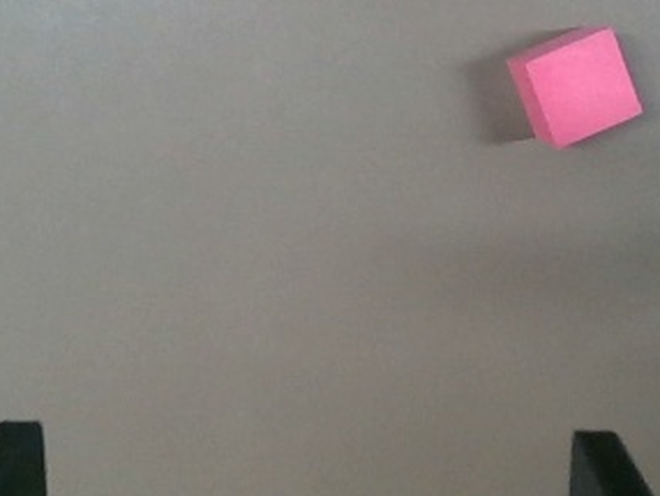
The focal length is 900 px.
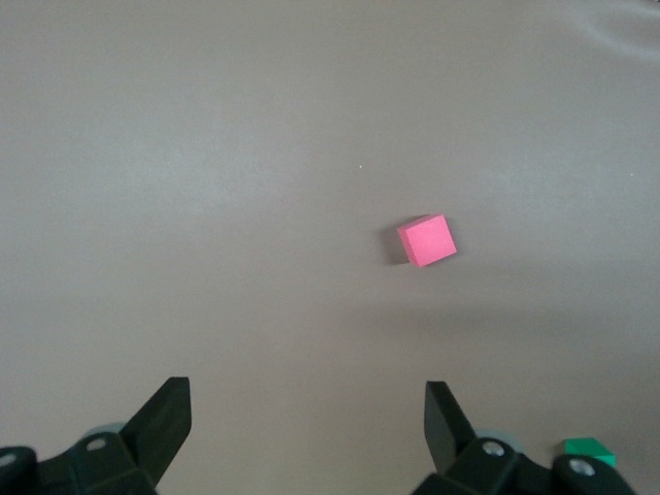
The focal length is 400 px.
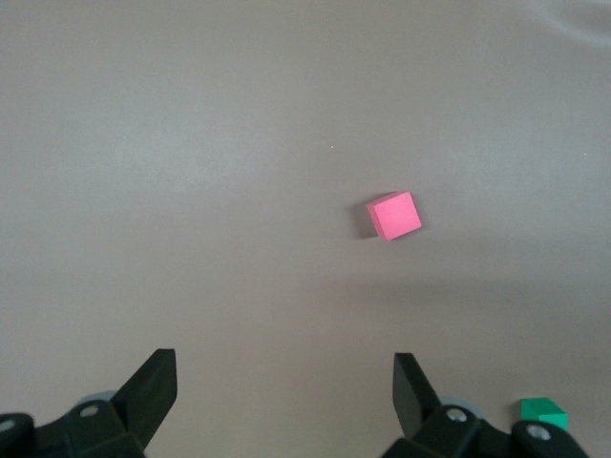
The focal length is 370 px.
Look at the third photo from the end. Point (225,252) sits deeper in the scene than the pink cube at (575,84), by 9.1 centimeters.
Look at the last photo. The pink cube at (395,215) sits 57.2 centimeters from the camera.
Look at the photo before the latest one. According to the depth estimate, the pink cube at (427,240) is 57.6 centimeters from the camera.
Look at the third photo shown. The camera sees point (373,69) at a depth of 60.4 centimeters.
